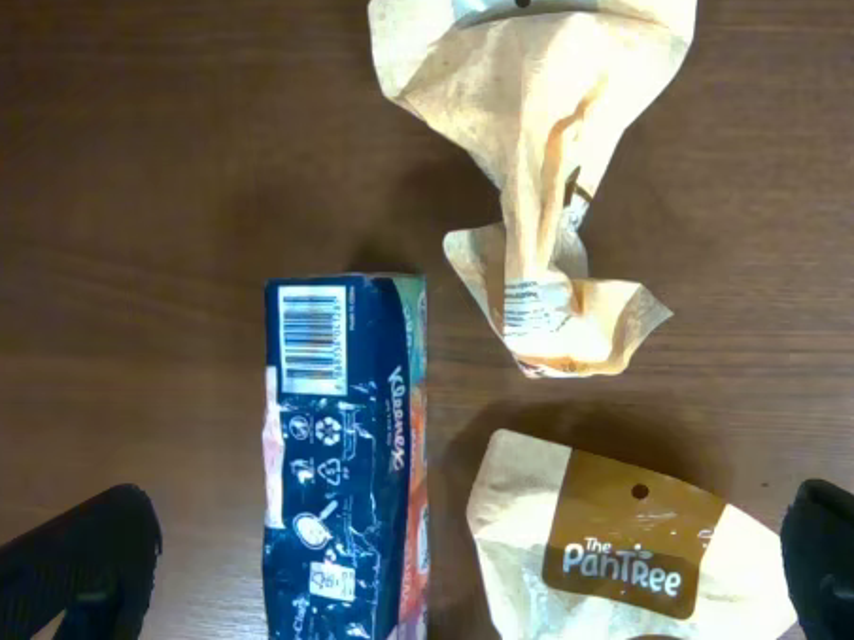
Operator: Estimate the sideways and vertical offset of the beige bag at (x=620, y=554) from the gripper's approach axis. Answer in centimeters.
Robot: It's 6.1 cm to the right and 15.4 cm down in the gripper's frame.
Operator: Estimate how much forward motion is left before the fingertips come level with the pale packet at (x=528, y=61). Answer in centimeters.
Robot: Looks like 20.7 cm.
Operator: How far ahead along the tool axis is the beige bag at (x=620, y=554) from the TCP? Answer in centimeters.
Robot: Estimated 12.9 cm.
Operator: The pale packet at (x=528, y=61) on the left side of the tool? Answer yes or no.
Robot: no
